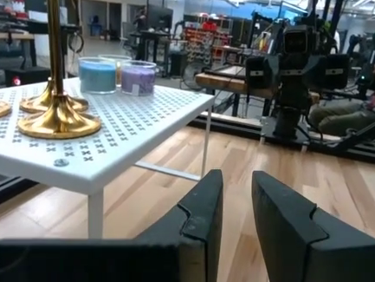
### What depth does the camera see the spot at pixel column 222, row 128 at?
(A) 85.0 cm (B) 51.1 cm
A

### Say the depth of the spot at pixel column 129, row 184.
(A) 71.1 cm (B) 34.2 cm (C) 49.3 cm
C

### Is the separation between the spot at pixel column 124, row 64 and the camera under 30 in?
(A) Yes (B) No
A

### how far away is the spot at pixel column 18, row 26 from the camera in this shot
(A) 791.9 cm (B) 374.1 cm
B

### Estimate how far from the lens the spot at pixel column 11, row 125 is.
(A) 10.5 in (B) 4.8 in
A

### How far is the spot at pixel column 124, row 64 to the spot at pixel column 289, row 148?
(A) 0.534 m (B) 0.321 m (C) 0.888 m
A

